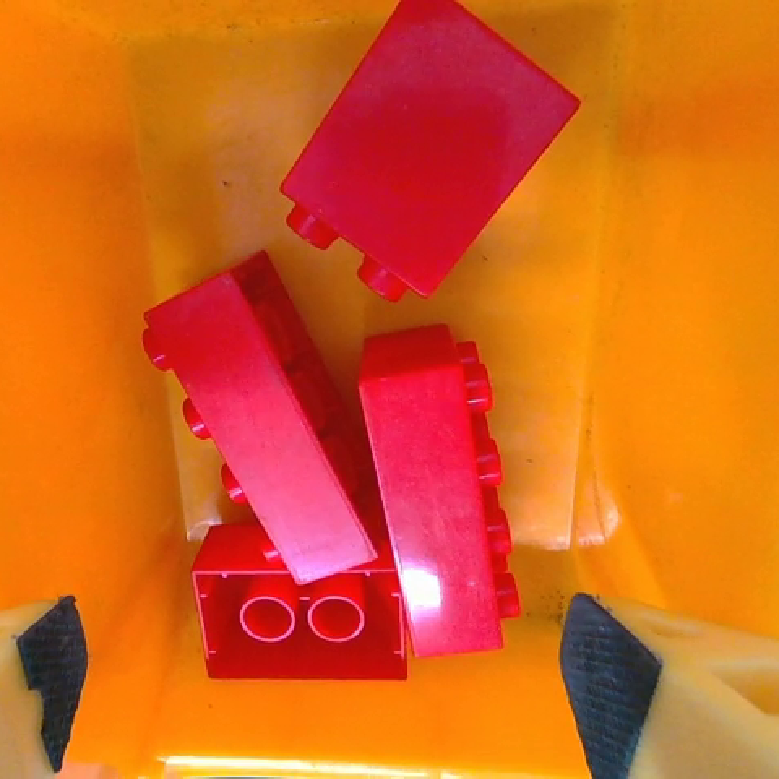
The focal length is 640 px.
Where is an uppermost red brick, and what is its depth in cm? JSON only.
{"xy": [432, 138], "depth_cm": 10.2}
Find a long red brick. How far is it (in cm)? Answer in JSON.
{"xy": [263, 432], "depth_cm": 12.2}
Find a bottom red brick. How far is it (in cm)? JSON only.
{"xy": [288, 625], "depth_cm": 14.7}
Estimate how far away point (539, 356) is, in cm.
14.2
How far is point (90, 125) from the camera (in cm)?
12.0
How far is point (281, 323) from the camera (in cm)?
12.9
